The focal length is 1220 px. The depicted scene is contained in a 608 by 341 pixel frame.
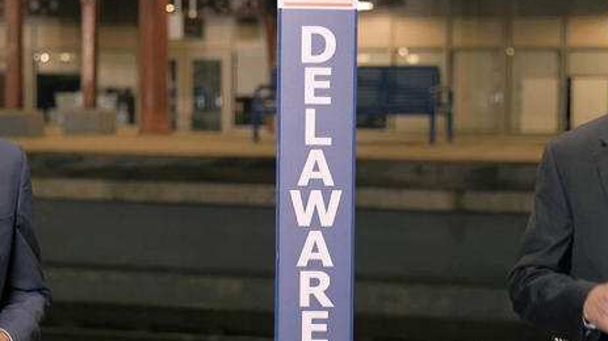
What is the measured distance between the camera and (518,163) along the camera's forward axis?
36.4ft

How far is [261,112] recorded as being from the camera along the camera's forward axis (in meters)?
17.9

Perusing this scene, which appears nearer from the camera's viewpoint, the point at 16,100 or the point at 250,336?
the point at 250,336

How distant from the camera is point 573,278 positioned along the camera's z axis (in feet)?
8.77

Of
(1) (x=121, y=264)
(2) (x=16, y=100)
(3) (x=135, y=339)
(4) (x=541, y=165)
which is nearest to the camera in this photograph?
(4) (x=541, y=165)

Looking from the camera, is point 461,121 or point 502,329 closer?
point 502,329

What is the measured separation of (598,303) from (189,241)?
8161mm

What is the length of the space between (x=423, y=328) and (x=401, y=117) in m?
19.8

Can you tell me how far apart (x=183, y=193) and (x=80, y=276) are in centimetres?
122

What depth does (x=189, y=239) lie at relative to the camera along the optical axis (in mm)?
10515

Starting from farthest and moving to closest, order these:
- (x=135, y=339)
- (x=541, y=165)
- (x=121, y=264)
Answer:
1. (x=121, y=264)
2. (x=135, y=339)
3. (x=541, y=165)

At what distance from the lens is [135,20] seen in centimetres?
3027

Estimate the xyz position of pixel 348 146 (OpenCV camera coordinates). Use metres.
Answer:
(0.10, -0.06, 2.84)

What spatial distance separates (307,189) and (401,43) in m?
25.6

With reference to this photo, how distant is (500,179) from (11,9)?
430 inches

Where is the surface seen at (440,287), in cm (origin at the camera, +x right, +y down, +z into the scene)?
(100, 86, 892)

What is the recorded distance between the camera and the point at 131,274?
9.88m

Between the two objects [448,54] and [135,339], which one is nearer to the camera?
[135,339]

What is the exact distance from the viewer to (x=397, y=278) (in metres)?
9.37

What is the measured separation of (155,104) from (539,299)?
1828cm

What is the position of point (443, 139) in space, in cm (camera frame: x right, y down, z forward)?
(239, -53, 2117)

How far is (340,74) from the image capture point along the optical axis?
2827 mm

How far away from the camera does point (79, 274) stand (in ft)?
32.5
